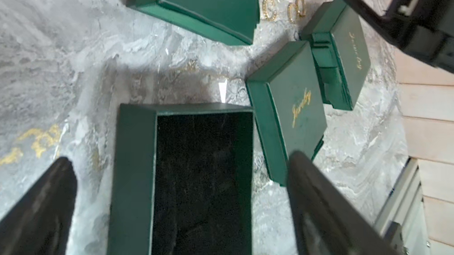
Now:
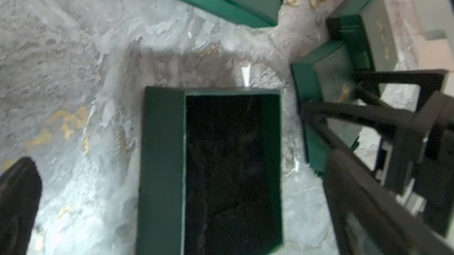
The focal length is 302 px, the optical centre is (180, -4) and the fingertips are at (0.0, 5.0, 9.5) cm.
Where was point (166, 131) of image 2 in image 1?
[137, 149]
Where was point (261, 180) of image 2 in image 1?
[232, 196]
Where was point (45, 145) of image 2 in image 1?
[15, 164]
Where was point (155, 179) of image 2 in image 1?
[126, 196]
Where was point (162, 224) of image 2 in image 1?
[131, 242]
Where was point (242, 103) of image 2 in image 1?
[216, 120]
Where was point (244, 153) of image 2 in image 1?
[216, 169]
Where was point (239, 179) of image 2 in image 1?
[210, 195]
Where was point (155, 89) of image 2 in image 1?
[130, 107]
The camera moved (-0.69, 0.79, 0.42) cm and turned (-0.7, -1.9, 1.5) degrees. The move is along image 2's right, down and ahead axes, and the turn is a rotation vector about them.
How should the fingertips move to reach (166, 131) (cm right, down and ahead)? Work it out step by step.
In image 1: (137, 149)
Lens distortion: small
Without the rotation = (137, 149) rotated by (0.7, 1.9, -1.5) degrees = (151, 145)
Parallax in x = 151 - 166 = -15 px
Pixels from centre = 151 - 180 = -29 px
Depth = (focal length × move right - pixels from centre × move ahead) / parallax = (302 × (-0.69) - (-29) × 0.42) / (-15) = (-208.38 - (-12.18)) / (-15) = -196.2 / (-15) = 13.1 cm
Right of the camera ≈ -0.6 cm
Down from the camera ≈ 5.5 cm
Offset = (right, down, depth) - fingertips = (-0.6, 5.5, 13.1) - (0.0, 5.0, 9.5) = (-0.6, 0.5, 3.6) cm
Is that point where the fingertips would close? no
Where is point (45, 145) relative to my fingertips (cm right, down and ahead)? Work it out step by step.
In image 1: (15, 164)
Lens distortion: small, but non-square pixels can throw off triangulation
Depth by eye ≈ 12.4 cm
Right of the camera ≈ -5.6 cm
Down from the camera ≈ 5.7 cm
Offset = (right, down, depth) - fingertips = (-5.6, 5.7, 12.4) - (0.0, 5.0, 9.5) = (-5.6, 0.7, 2.9) cm
Is that point where the fingertips would close? no
